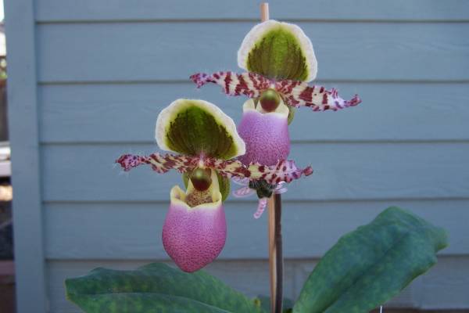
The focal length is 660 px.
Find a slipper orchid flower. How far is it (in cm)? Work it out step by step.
Position in the image: (201, 178)
Endpoints: (196, 270), (204, 101)
Size in the image = sqrt((204 - 196)^2 + (270 - 101)^2) = 169 px
Real size: about 8.0 cm
Depth = focal length * real size / size in the image = 660 * 8.0 / 169 = 31.2 cm
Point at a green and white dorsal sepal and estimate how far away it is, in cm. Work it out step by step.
Position in the image: (198, 130)
Endpoints: (157, 119), (244, 143)
Size in the image = sqrt((244 - 157)^2 + (143 - 119)^2) = 90 px
Real size: about 4.2 cm
Depth = focal length * real size / size in the image = 660 * 4.2 / 90 = 30.8 cm
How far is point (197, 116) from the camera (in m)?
0.304
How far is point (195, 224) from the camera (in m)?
0.307
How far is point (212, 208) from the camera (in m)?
0.313
